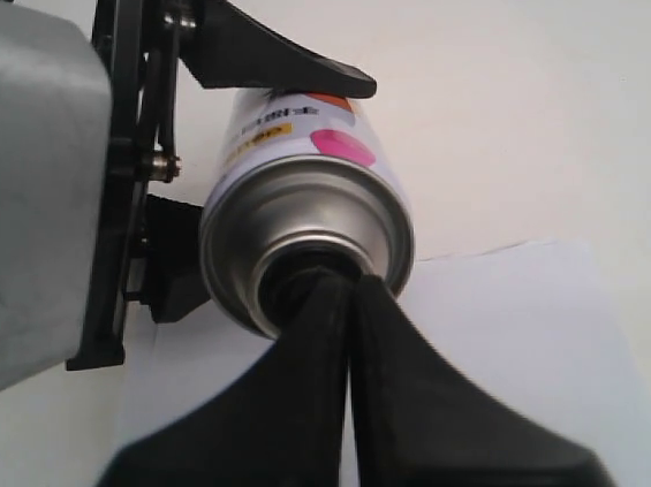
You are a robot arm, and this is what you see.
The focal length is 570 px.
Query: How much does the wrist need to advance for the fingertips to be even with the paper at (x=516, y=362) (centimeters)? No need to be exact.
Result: 11 centimeters
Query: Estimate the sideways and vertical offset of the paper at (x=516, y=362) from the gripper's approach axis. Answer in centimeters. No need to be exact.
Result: 8 centimeters right / 9 centimeters down
